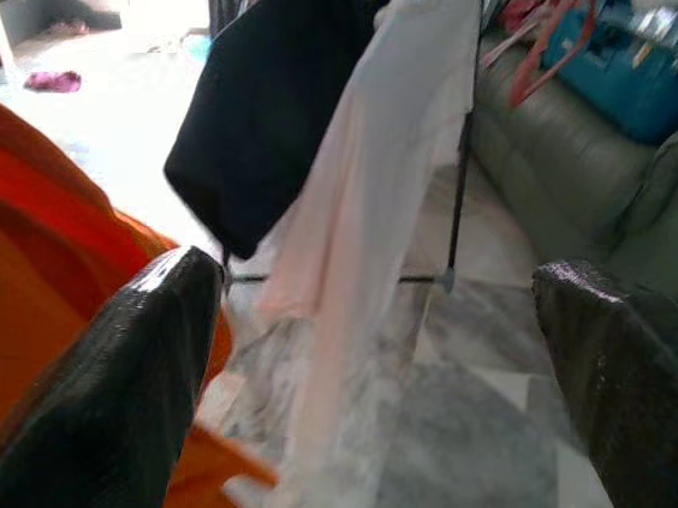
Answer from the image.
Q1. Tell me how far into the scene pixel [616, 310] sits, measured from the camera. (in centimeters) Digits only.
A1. 7.4

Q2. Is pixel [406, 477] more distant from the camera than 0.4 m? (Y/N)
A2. Y

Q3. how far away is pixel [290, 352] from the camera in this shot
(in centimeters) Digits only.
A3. 102.1

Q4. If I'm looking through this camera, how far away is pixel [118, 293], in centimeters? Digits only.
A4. 7.8

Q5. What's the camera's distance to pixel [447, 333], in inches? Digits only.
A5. 43.7

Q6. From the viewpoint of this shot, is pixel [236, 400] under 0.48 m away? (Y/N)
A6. N

